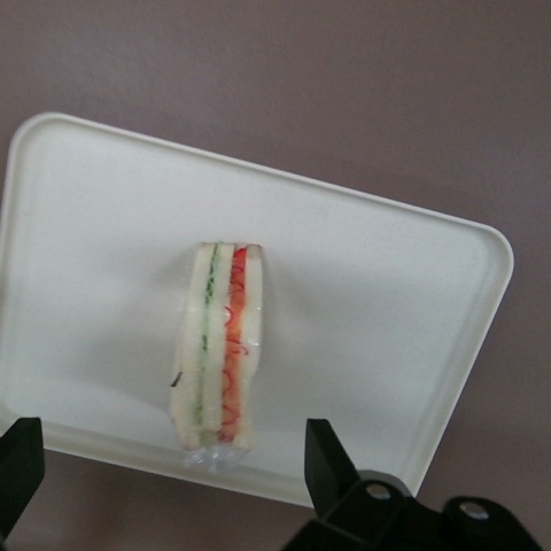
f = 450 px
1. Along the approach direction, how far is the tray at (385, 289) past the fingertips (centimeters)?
18.4
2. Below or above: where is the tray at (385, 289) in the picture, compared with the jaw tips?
above
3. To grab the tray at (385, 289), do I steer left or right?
right
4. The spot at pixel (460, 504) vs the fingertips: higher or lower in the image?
lower
